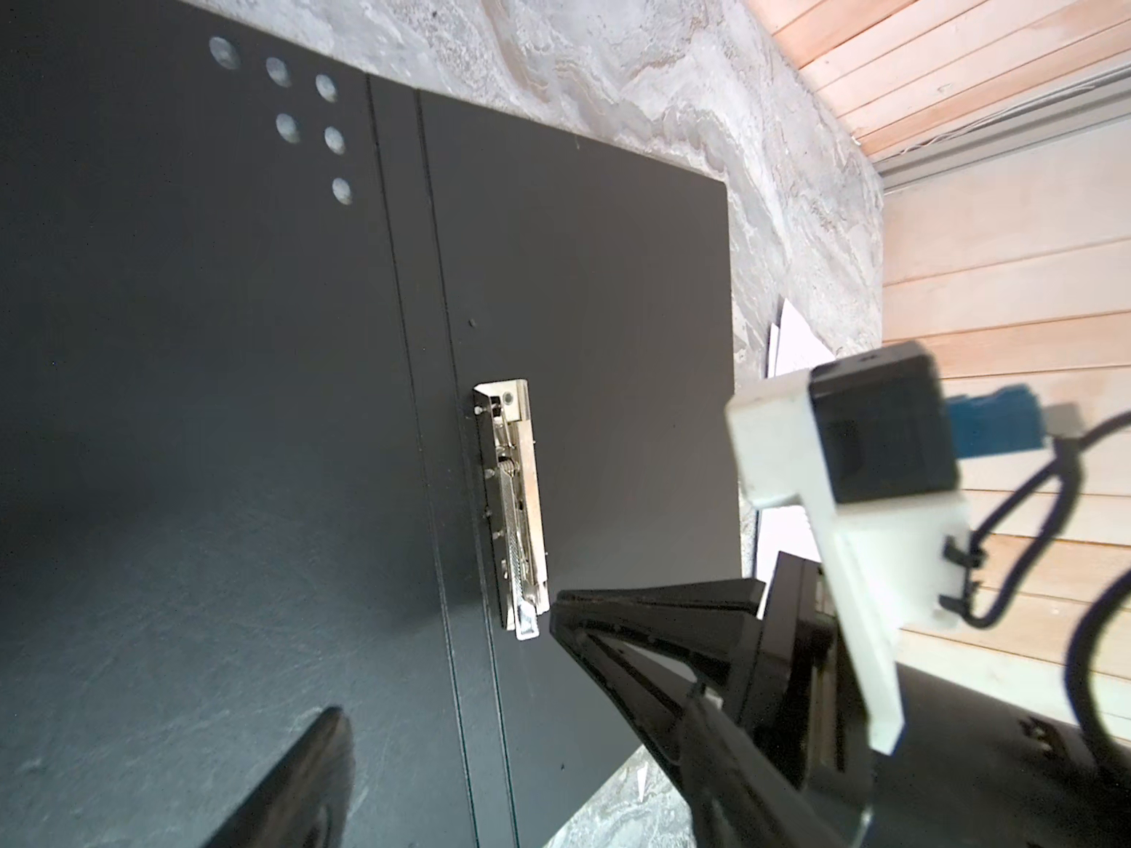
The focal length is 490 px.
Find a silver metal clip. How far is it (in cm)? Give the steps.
Pixel: (504, 407)
Opposite edges: (499, 381), (528, 637)
Apparent span = √((528 − 499)² + (637 − 381)²) = 258 px
Physical span ≈ 10.6 cm
Depth = focal length × physical span / apparent span = 490 × 10.6 / 258 = 20.1 cm
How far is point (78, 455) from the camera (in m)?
0.12
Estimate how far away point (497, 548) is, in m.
0.21
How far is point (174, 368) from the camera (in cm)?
13.3
